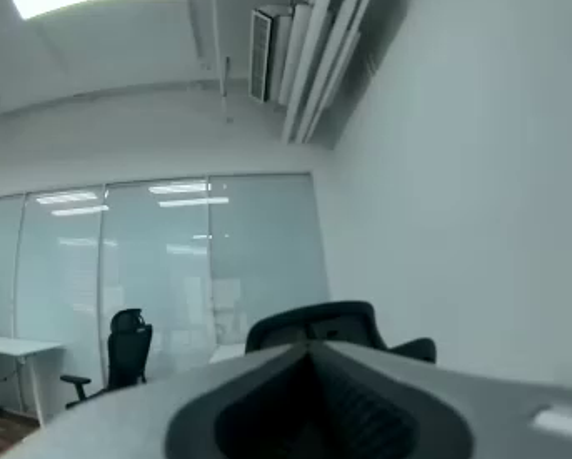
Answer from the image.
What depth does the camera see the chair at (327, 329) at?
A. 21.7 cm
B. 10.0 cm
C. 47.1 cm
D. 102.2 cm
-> C. 47.1 cm
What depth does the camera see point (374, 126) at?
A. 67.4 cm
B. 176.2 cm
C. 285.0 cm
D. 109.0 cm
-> B. 176.2 cm
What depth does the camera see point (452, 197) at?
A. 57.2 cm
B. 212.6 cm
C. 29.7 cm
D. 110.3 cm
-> D. 110.3 cm
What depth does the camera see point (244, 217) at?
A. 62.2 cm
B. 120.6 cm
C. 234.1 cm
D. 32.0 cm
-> C. 234.1 cm
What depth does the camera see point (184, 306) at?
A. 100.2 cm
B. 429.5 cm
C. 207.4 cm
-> C. 207.4 cm
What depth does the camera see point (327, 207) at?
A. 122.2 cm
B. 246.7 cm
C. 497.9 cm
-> B. 246.7 cm
